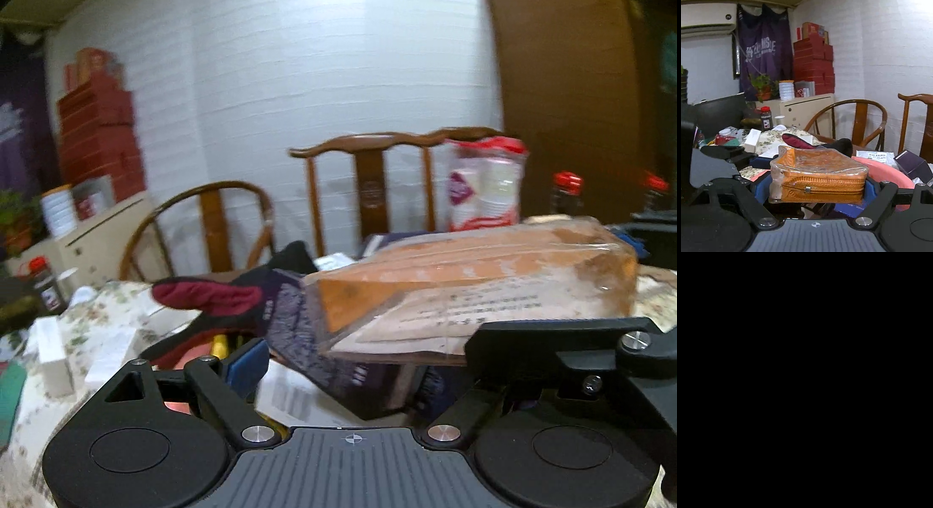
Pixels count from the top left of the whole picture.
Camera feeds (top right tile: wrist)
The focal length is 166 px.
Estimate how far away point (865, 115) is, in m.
1.395
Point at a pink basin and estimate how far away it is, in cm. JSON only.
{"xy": [888, 172], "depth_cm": 32.9}
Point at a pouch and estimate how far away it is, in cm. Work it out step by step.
Pixel: (817, 178)
Edge pixels: (771, 173), (866, 178)
Size in pixels = √((866 − 771)² + (178 − 173)²) = 95 px
Actual size ≈ 7.0 cm
Distance = focal length × actual size / size in pixels = 166 × 7.0 / 95 = 12.2 cm
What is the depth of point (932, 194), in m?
0.068
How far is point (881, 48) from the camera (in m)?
1.190
